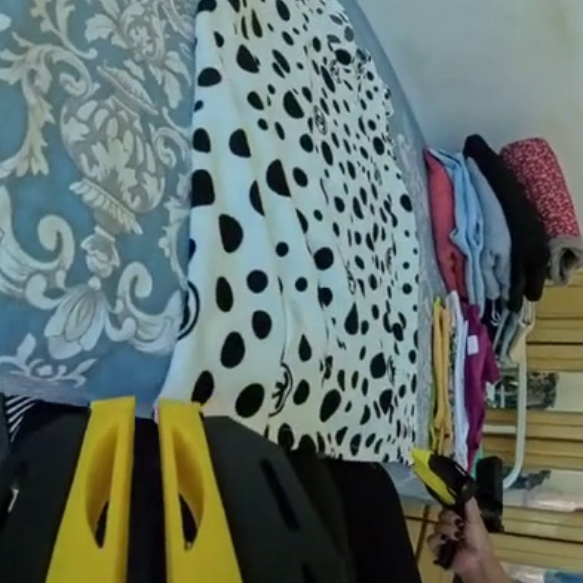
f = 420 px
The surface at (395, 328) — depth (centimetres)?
56.0 cm.
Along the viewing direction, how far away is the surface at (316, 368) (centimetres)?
33.8 cm.
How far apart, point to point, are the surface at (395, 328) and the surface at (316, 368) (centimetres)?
25.1 cm.
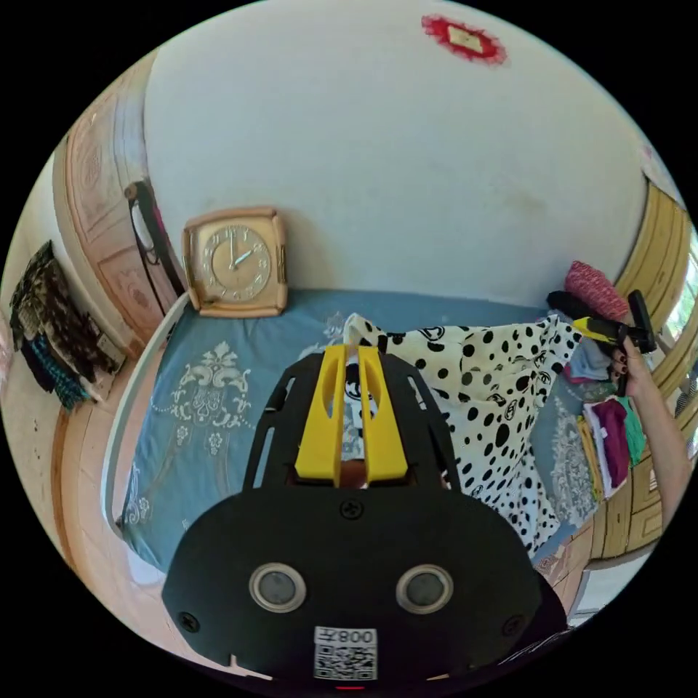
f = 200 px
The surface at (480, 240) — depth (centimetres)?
59.7 cm.
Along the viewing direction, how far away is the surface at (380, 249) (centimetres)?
65.9 cm.
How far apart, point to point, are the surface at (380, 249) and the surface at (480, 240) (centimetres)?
38.4 cm.
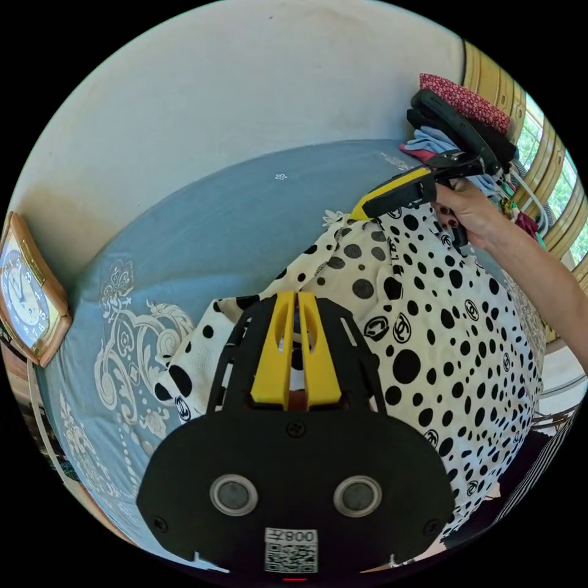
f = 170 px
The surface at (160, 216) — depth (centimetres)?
26.9 cm.
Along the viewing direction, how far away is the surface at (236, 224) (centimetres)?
25.0 cm.
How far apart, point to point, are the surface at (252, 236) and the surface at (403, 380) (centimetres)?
27.4 cm.
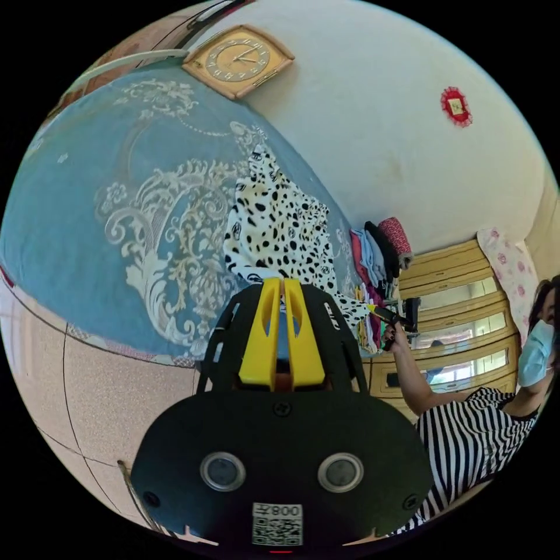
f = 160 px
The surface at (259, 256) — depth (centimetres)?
37.0 cm.
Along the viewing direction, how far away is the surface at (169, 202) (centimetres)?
22.9 cm.
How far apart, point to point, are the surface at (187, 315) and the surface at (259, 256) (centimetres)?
20.4 cm.
